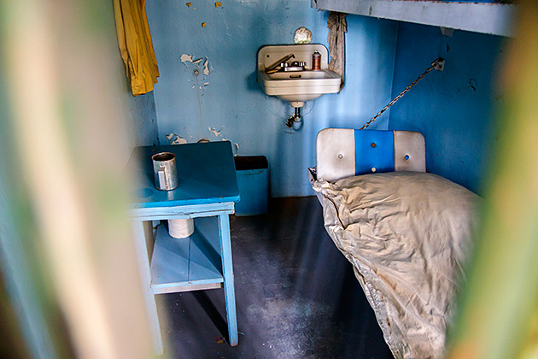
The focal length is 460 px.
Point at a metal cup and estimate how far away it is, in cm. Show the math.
Position in the image: (165, 171)
Edges: (162, 152), (167, 190)
Apparent size = √((167 - 162)² + (190 - 152)²) = 38 px
Real size ≈ 13.2 cm
Depth = focal length × real size / apparent size = 460 × 13.2 / 38 = 159.8 cm
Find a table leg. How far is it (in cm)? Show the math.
Position in the image: (148, 284)
Edges: (136, 220), (160, 354)
Apparent size = √((160 - 136)² + (354 - 220)²) = 136 px
Real size ≈ 49.1 cm
Depth = focal length × real size / apparent size = 460 × 49.1 / 136 = 166.1 cm
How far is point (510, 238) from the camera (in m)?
0.689
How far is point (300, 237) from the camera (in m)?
2.520
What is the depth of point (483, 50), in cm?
194.6
